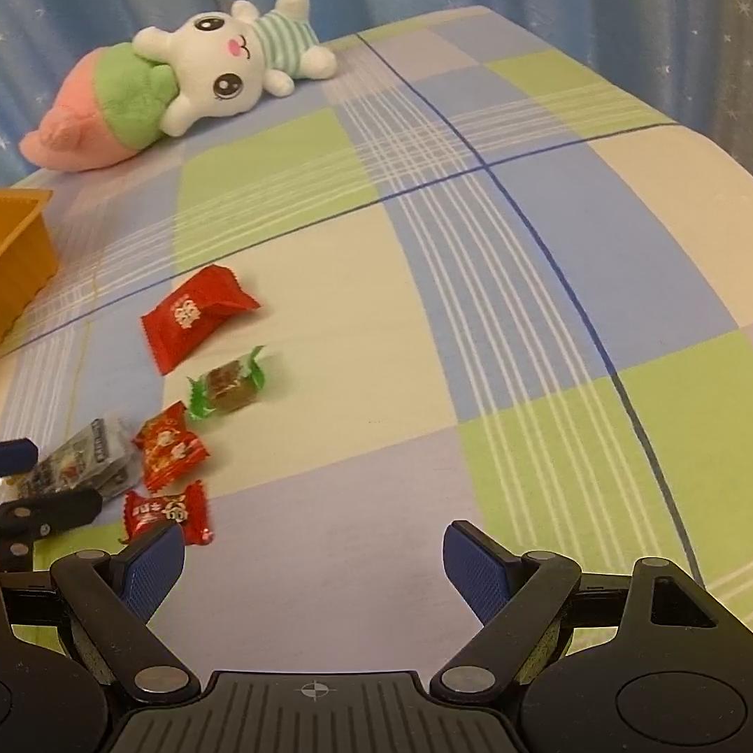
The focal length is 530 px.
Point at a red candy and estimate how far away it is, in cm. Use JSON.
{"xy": [212, 296], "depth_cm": 27.9}
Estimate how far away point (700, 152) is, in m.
0.247
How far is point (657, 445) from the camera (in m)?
0.173
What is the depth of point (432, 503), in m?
0.196
